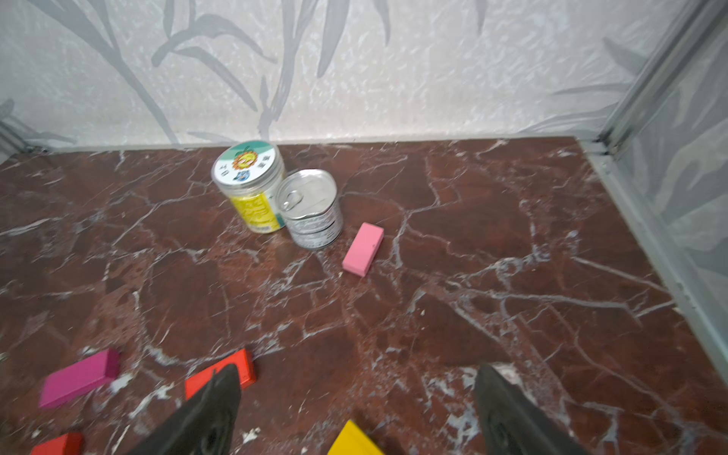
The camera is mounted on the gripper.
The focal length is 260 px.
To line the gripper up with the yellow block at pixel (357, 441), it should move 0.000 m right and 0.152 m down.
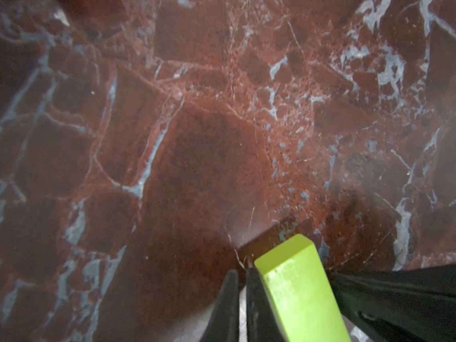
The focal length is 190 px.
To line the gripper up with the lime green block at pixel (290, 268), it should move 0.023 m right and 0.009 m up.
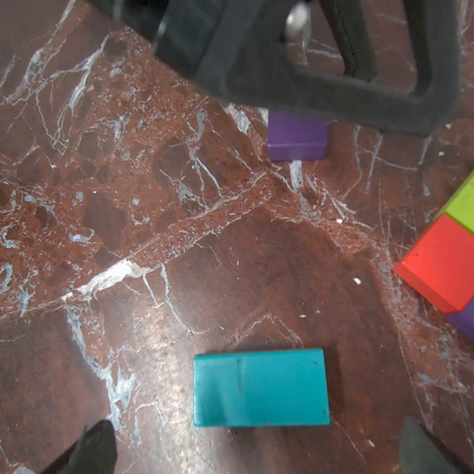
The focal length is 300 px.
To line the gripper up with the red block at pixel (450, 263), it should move 0.084 m right and 0.030 m up.
